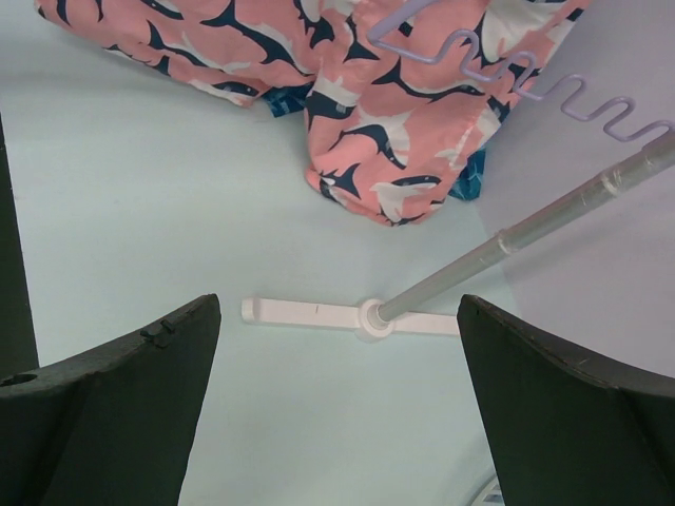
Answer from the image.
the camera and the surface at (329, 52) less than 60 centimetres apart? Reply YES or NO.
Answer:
YES
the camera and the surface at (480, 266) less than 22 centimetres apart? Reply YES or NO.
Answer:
NO
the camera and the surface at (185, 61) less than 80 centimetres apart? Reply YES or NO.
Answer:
YES
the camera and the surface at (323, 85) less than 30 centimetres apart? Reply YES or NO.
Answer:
NO
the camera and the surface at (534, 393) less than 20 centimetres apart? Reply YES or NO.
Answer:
YES
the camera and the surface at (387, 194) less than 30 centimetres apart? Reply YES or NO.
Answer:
NO
